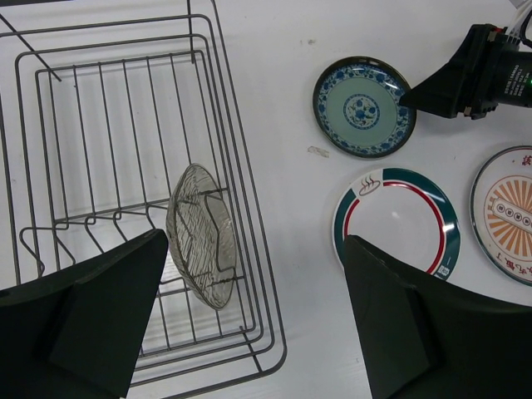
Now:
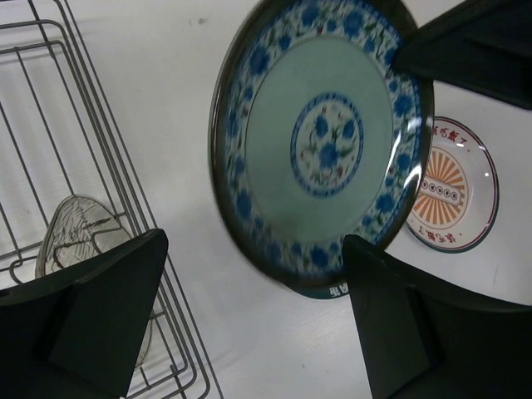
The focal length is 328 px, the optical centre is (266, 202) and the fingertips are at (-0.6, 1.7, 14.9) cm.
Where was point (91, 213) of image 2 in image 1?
[202, 183]
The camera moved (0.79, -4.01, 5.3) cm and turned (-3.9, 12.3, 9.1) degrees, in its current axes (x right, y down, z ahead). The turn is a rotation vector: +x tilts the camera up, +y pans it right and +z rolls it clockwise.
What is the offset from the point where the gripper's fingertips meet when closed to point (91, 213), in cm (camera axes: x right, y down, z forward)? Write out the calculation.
Match in image 1: (202, 183)
Lens distortion: small
Corrected for the turn = (202, 183) rotated by (3.9, -12.3, -9.1) degrees = (120, 175)
Parallax in y = 175 - 213 = -38 px
Pixels from centre = 175 - 202 = -27 px
Depth = (focal length · move down - pixels from centre · move ahead) / parallax = (328 · (-4.01) - (-27) · 5.3) / (-38) = (-1315.28 - (-143.1)) / (-38) = -1172.18 / (-38) = 30.8 cm
Right of the camera = (x - centre x) · depth / focal length = (91 - 266) · 30.8 / 328 = -16.4 cm
Down from the camera = (y - centre y) · depth / focal length = (213 - 202) · 30.8 / 328 = 1.0 cm
Offset = (right, down, depth) - fingertips = (-16.4, 1.0, 30.8) - (-0.6, 1.7, 14.9) = (-15.8, -0.7, 15.9) cm
Would the fingertips close on that exact spot? no
